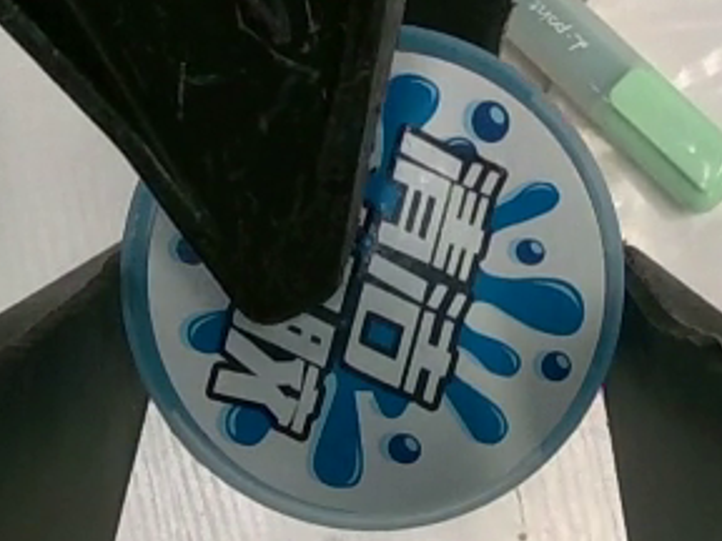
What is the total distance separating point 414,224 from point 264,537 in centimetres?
19.9

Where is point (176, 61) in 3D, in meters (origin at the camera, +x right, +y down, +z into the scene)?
(-0.020, -0.023, 0.106)

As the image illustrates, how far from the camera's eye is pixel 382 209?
119 mm

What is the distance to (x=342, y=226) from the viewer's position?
4.41 inches

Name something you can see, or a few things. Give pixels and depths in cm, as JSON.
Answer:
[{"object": "round lid", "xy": [447, 291], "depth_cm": 12.0}]

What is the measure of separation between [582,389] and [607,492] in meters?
0.18

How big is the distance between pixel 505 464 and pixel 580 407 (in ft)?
0.04

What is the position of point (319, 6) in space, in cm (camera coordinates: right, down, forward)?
(-0.4, -2.7, 9.9)

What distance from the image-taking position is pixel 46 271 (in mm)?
303

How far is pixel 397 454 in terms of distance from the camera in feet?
0.41

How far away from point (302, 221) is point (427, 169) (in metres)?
0.02

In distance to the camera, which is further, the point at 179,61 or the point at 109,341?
the point at 109,341

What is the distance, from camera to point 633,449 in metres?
0.13

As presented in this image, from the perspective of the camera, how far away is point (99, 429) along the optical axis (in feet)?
0.41

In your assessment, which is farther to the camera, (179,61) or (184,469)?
(184,469)

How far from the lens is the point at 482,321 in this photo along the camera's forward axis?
121 mm

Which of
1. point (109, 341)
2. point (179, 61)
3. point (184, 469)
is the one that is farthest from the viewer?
point (184, 469)

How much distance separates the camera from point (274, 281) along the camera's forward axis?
0.12 meters
